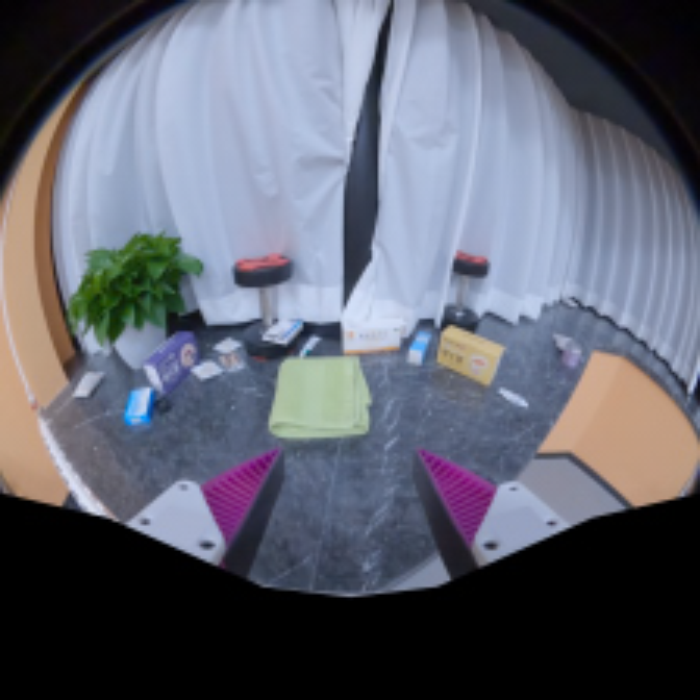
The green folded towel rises 6.8 centimeters from the work surface.
